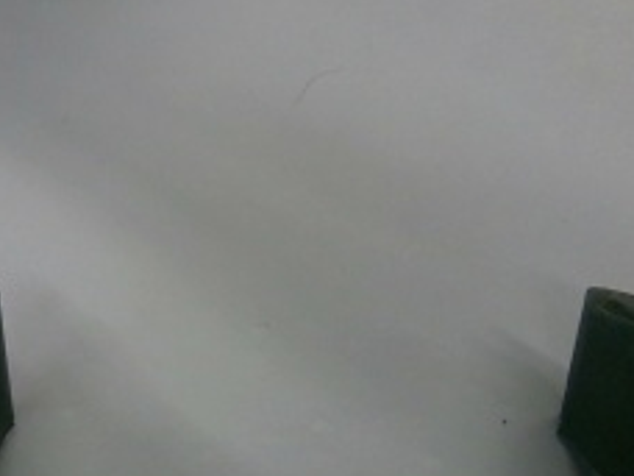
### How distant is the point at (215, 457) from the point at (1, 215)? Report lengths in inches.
~2.4 inches

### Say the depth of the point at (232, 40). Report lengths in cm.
~13.8 centimetres

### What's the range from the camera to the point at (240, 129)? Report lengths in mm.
~126 millimetres

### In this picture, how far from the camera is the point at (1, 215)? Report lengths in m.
~0.108 metres

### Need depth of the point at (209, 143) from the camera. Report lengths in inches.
~4.8 inches

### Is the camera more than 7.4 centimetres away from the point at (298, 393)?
Yes

